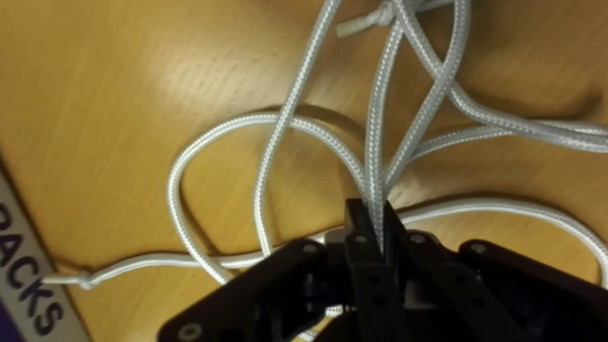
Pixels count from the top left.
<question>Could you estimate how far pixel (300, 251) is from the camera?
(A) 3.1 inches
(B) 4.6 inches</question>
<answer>B</answer>
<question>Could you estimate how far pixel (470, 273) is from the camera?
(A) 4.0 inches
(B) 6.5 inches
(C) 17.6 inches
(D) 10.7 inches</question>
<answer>A</answer>
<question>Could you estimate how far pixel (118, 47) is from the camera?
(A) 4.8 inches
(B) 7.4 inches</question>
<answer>B</answer>
